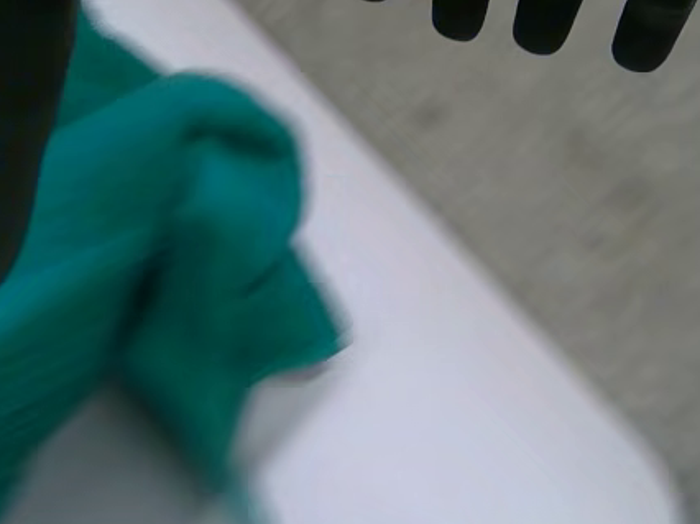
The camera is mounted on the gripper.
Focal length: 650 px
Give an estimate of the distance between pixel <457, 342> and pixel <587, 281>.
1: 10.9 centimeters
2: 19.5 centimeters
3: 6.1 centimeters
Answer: 2
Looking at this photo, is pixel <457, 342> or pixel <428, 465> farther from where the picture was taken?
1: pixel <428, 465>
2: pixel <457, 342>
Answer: 2
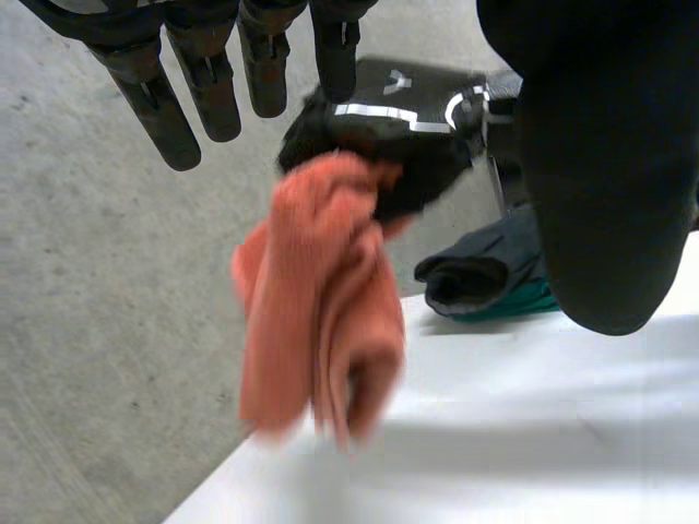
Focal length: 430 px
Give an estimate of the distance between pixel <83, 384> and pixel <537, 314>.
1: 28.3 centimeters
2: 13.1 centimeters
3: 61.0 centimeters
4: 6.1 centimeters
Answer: 3
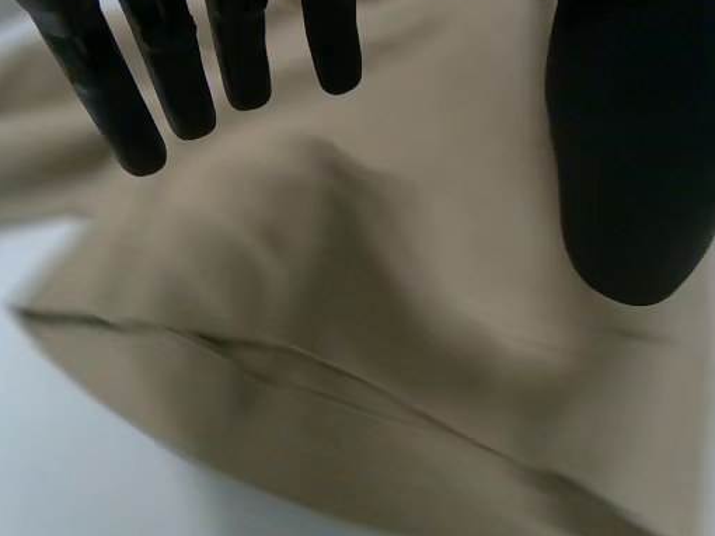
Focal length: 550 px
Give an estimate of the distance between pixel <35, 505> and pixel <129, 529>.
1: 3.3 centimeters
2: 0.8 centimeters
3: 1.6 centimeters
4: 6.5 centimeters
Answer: 4
